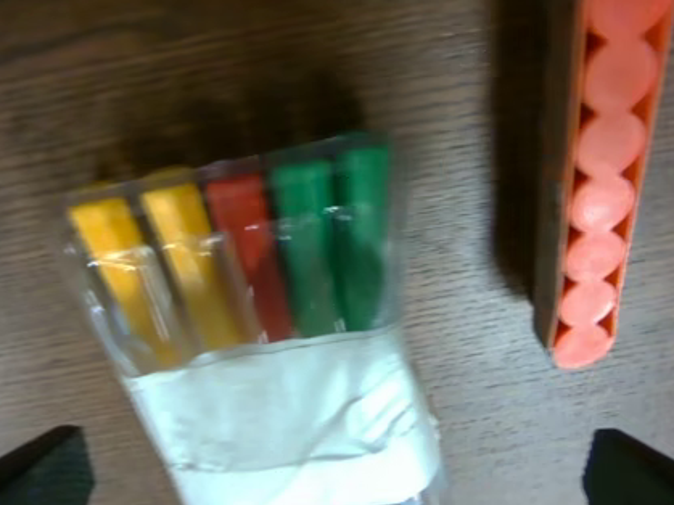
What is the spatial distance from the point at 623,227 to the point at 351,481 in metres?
0.08

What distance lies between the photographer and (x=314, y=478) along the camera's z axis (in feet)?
0.37

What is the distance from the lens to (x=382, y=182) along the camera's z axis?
104mm

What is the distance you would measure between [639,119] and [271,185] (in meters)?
0.07

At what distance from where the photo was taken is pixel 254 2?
0.327ft

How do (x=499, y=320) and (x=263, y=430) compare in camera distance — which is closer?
(x=263, y=430)

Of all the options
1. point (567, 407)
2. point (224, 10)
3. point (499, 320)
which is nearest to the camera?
point (224, 10)

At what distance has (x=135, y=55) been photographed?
10.2 centimetres

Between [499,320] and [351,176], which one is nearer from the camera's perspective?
[351,176]

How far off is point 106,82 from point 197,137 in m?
0.02

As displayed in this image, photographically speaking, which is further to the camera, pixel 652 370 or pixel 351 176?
pixel 652 370

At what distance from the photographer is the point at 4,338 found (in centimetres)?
13.1

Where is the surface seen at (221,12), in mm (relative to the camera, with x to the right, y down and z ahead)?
(-22, -46, 100)

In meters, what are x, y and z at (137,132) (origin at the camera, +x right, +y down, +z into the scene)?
(-0.042, -0.025, 0.109)

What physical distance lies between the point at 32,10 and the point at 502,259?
11.6cm

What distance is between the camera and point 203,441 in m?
0.11

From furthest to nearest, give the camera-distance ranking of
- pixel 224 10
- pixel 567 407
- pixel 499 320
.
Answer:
pixel 567 407, pixel 499 320, pixel 224 10

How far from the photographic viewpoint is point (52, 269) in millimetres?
123

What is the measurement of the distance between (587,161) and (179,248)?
82mm

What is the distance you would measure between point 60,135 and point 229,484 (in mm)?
84

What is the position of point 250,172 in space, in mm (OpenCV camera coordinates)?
(-17, -15, 101)

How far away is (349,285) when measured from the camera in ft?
0.35

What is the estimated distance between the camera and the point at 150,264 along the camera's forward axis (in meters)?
0.10
